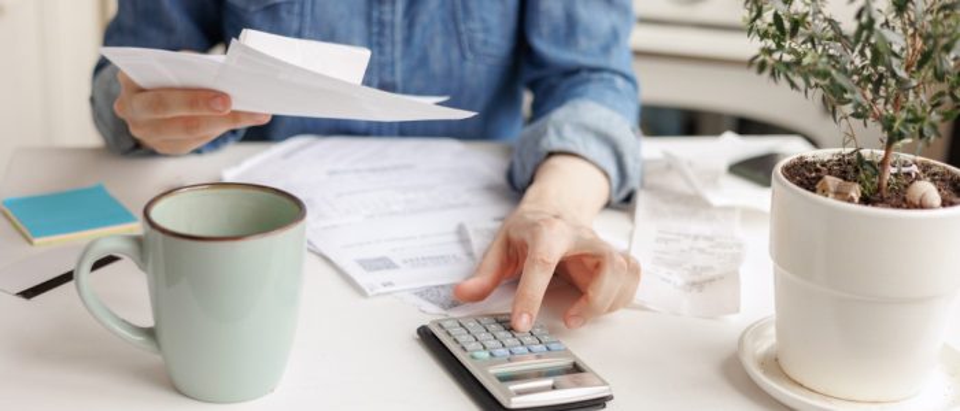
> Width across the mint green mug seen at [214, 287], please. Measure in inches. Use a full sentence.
To grasp the mint green mug seen at [214, 287], the gripper must open about 4.7 in.
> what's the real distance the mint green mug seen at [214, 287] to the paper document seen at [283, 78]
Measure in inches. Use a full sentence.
The distance separating the mint green mug seen at [214, 287] and the paper document seen at [283, 78] is roughly 5.7 in.
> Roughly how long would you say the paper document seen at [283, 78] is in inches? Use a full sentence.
At full length, the paper document seen at [283, 78] measures close to 9.1 in.
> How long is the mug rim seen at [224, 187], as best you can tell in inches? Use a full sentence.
The overall length of the mug rim seen at [224, 187] works out to 3.6 in.
